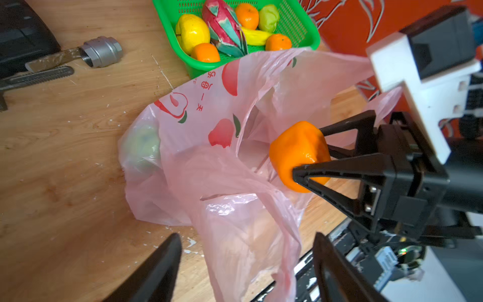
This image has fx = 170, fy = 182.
**Tell me how to nudge the arm so it's aiming right at the dragon fruit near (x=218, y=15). (in mm) Answer in JSON. Positive means right and down.**
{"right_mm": -58, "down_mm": -164}

**How far ahead of the fingertips is the dragon fruit, measured along the gripper's pointing direction (mm)? Answer in JSON.**
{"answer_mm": 412}

